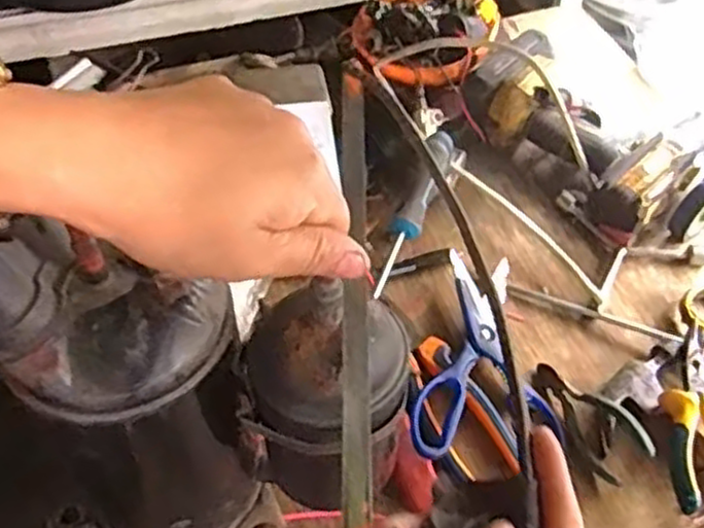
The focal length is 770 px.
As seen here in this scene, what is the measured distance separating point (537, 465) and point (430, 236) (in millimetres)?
403

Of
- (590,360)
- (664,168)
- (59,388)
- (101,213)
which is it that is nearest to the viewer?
(101,213)

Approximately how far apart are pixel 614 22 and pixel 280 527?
2.656 feet

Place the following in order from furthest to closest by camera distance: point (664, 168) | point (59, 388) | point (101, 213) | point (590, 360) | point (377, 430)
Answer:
point (664, 168) → point (590, 360) → point (377, 430) → point (59, 388) → point (101, 213)

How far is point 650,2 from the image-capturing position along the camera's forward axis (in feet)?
3.21

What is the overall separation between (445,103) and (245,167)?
581mm

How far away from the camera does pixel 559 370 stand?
60.9 centimetres

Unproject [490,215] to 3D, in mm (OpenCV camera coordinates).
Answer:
(130, -45, 714)

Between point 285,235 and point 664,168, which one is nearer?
point 285,235

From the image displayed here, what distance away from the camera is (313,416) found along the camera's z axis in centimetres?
36.4

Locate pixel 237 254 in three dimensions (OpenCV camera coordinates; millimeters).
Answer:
(-42, -3, 286)

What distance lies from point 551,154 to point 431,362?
0.28 m

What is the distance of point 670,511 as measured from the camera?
1.744ft

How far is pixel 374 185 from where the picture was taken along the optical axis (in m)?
0.74

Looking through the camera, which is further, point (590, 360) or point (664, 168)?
point (664, 168)

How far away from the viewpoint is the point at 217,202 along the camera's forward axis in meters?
0.28

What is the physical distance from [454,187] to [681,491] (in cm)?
34.8

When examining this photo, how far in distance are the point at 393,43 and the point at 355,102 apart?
0.36 metres

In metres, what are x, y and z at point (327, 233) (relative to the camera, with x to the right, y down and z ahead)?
(-0.009, -0.012, 0.309)

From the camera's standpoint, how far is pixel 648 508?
535 mm

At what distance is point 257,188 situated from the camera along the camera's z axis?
283 millimetres

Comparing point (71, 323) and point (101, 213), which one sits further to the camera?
point (71, 323)

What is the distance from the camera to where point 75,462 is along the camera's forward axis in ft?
2.92
